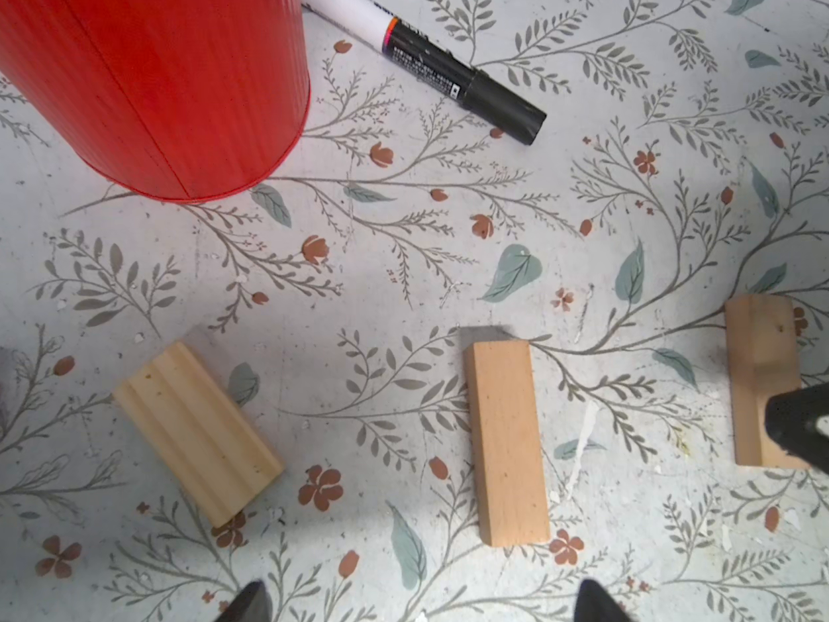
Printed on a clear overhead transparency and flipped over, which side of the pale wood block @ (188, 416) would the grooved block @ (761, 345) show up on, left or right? left
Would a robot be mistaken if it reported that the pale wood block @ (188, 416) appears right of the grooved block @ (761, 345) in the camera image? yes
